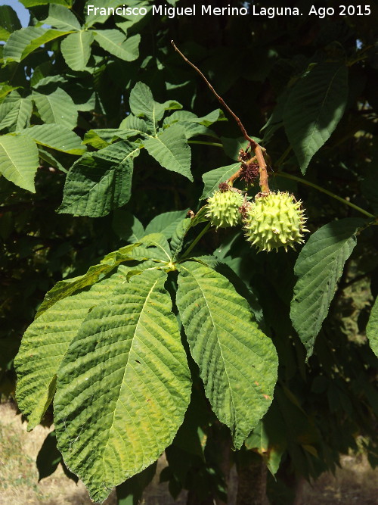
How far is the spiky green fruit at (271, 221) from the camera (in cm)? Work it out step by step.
Opposite edges: (243, 221), (306, 221)
Physical size: about 4.9 cm
Size in the image = 306 - 243 = 63 px
Focal length: about 450 px
Depth = focal length * physical size / size in the image = 450 * 4.9 / 63 = 35.0 cm
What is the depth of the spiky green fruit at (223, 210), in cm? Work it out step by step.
Opposite edges: (231, 187), (231, 227)
Physical size: about 3.2 cm
Size in the image = 227 - 187 = 40 px
Depth = focal length * physical size / size in the image = 450 * 3.2 / 40 = 36.0 cm
